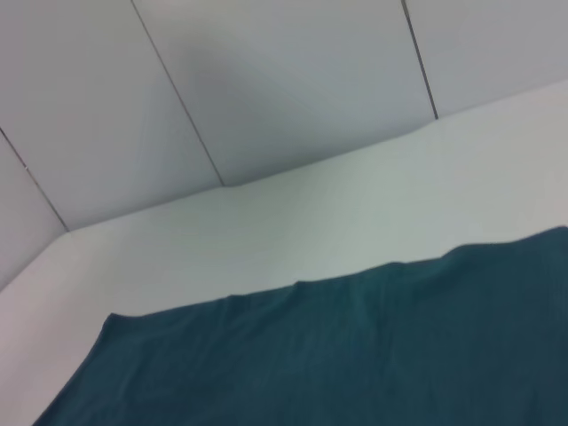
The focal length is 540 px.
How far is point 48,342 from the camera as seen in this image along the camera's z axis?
719 mm

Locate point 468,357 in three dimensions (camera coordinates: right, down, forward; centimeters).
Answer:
(13.1, 10.4, 39.7)

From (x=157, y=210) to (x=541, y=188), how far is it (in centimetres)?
69.0

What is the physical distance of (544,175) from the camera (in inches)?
22.73

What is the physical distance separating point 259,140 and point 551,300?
570 millimetres

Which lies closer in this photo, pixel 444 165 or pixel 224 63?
pixel 444 165

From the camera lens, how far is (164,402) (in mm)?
500

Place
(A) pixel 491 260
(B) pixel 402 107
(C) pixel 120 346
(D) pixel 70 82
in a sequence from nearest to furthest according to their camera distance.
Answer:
(A) pixel 491 260 → (C) pixel 120 346 → (B) pixel 402 107 → (D) pixel 70 82

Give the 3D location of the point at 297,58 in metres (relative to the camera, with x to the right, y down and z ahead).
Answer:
(0.013, -0.236, 0.807)

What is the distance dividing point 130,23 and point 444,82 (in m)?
0.49

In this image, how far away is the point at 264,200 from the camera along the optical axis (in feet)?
2.78

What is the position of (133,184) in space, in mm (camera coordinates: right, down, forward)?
(-290, -59, 1007)

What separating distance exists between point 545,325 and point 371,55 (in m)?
0.50

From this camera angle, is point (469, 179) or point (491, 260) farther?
point (469, 179)

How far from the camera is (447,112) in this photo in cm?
82.1

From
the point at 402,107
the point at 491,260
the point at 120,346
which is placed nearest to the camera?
the point at 491,260

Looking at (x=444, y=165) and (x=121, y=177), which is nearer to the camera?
(x=444, y=165)

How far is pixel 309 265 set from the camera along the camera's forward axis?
0.61 meters

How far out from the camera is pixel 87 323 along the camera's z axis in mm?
719

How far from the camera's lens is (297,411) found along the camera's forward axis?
421 mm

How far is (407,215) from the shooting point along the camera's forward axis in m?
0.62

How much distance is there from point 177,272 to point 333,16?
422 mm

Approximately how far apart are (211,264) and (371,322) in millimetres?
304
